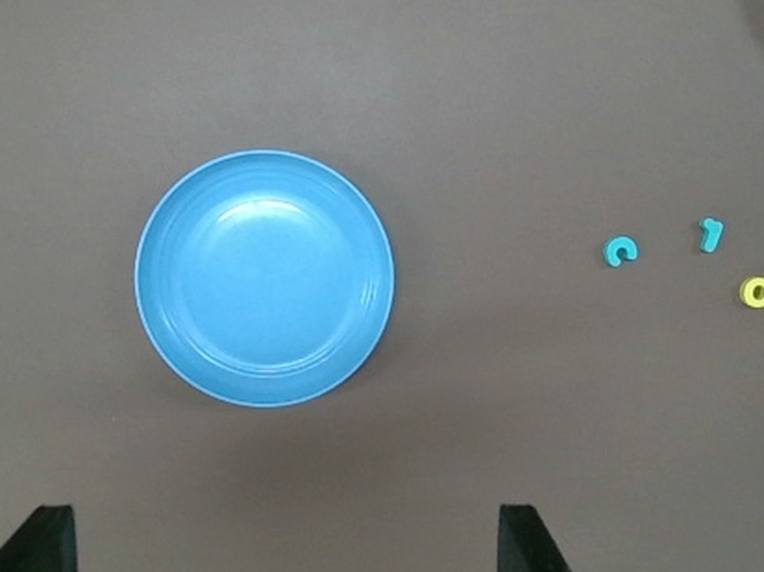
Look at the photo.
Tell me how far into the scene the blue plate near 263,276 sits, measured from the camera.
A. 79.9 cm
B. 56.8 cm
B
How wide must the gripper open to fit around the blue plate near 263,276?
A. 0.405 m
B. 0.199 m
B
